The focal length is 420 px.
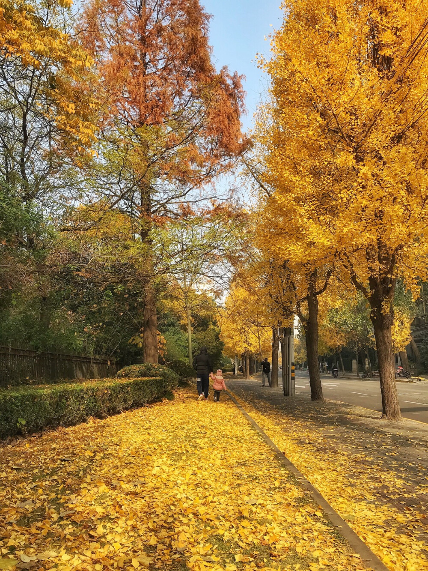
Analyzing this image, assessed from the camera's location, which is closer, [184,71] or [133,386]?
[133,386]

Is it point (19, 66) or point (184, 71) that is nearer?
point (19, 66)

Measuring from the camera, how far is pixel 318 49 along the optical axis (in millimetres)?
9883

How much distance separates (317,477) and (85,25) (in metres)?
12.6

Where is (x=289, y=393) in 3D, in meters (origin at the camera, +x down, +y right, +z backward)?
(4.74, 3.30, -18.52)

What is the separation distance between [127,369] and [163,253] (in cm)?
429

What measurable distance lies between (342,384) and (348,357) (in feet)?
138

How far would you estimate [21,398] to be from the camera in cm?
670

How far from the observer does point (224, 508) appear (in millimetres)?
4336

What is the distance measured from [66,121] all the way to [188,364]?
17.8 meters

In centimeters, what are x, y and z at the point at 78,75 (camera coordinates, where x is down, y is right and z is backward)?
(-328, -212, -661)

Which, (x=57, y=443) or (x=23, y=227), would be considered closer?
(x=57, y=443)

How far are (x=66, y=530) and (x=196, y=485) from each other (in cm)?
184

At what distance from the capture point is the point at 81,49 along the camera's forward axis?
639 cm

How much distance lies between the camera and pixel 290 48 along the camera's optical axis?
10125 mm

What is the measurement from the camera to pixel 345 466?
6.28m

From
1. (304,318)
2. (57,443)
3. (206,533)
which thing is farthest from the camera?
(304,318)

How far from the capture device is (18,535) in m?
3.42

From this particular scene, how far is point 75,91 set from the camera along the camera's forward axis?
718 cm

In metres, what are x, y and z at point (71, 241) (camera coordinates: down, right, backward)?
(-1.02, -3.33, -9.91)

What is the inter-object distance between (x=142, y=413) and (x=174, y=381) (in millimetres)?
4717

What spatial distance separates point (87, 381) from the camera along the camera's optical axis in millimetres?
12242

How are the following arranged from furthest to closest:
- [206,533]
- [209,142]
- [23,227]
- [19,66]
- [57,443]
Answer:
[209,142] → [23,227] → [19,66] → [57,443] → [206,533]
